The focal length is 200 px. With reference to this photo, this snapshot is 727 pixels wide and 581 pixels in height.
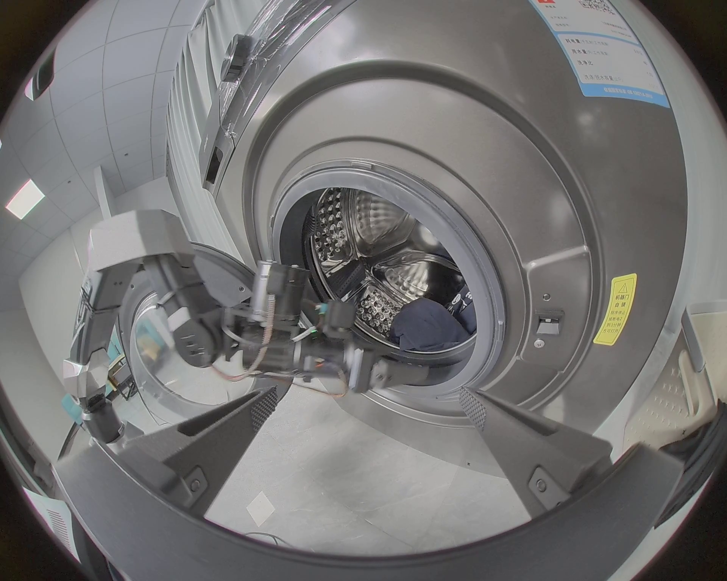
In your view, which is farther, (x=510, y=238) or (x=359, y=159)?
(x=359, y=159)

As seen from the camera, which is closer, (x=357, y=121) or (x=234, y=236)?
(x=357, y=121)

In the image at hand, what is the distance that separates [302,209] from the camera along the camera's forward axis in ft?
0.788

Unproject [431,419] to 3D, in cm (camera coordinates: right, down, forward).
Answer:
(11.2, 21.4, 28.1)

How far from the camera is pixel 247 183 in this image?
232 mm

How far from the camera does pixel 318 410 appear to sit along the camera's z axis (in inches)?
26.29

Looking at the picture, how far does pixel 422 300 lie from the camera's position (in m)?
0.419

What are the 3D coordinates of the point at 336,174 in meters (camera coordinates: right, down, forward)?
(-0.023, -0.096, 0.149)

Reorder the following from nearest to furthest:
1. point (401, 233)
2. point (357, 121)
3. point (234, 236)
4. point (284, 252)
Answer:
point (357, 121), point (284, 252), point (234, 236), point (401, 233)

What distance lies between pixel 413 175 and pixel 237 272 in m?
0.328

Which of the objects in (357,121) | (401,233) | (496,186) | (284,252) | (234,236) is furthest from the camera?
(401,233)

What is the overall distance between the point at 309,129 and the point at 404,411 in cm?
42.5

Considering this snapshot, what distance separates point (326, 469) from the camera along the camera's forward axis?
0.450 meters

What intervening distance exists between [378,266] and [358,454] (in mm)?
571

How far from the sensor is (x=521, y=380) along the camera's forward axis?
0.148 meters

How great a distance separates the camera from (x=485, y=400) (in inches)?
3.05

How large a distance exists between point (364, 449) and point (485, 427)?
1.908 feet

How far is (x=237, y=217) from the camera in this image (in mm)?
302

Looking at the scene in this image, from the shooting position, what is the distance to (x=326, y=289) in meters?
0.398

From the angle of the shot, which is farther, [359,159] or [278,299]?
[278,299]

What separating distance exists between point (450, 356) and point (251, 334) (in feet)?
0.873

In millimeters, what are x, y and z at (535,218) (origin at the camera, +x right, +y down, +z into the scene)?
(100, -42, 89)

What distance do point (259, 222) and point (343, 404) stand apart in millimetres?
557
